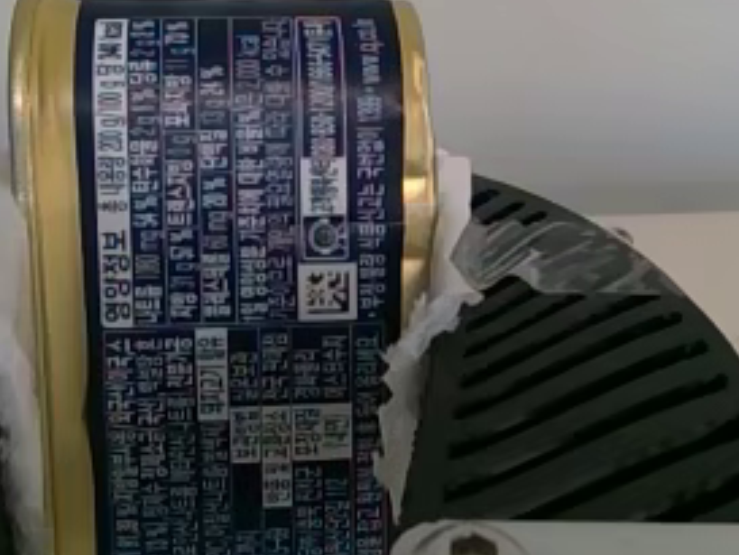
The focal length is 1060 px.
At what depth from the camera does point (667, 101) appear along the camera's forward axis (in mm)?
571

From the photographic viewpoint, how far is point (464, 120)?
20.68 inches

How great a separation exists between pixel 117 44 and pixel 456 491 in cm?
5.7

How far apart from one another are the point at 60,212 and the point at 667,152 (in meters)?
0.53

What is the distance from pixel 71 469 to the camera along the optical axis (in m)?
0.12

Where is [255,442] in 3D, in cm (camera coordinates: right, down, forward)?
(-1.3, 1.8, 11.8)

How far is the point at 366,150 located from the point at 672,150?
1.690 feet

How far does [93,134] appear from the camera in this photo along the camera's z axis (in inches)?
4.22

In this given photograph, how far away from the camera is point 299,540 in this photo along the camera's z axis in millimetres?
122

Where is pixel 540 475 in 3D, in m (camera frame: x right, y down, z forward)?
(0.014, 0.016, 0.088)

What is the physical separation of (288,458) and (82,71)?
0.05 meters

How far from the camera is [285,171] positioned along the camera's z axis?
11.1 centimetres

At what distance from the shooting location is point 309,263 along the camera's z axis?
0.11 metres

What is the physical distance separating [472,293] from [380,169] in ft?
0.06

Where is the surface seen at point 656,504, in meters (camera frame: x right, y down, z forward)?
(0.022, 0.017, 0.085)

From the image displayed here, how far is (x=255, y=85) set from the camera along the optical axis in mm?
109

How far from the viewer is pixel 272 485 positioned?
0.12m
